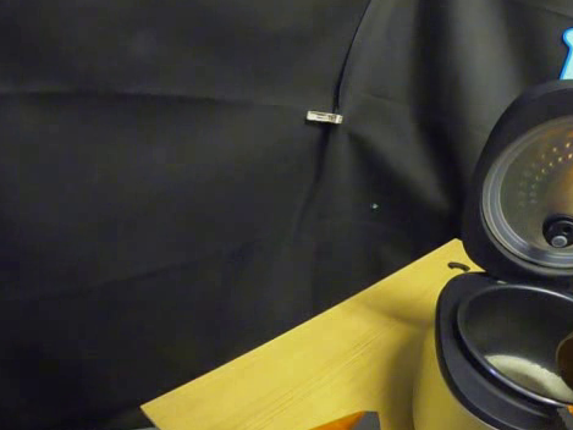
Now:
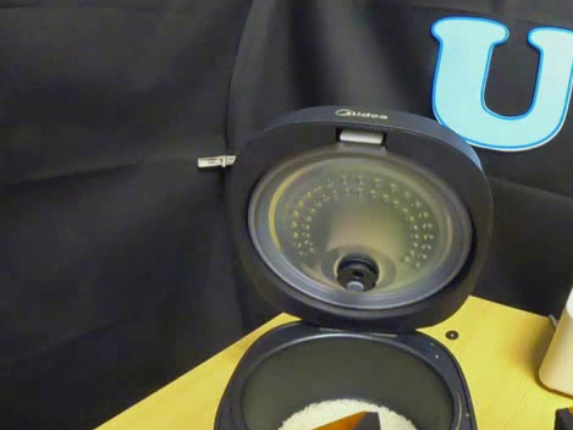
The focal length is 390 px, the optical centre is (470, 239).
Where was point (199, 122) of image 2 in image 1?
[314, 76]
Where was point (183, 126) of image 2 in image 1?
[299, 76]
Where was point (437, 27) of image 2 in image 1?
[569, 35]
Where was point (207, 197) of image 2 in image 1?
[309, 150]
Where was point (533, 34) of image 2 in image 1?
out of view
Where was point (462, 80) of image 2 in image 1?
out of view
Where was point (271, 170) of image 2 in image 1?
[544, 122]
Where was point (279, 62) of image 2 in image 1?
[404, 36]
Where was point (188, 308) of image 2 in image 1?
[259, 262]
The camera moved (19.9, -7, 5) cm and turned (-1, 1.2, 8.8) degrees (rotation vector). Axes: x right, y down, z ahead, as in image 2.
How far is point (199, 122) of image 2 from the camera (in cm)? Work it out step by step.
Match in image 1: (314, 76)
Lens distortion: too large to triangulate
Depth ≈ 71.4 cm
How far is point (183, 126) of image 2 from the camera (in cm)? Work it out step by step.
Match in image 1: (299, 76)
Lens distortion: too large to triangulate
Depth ≈ 67.5 cm
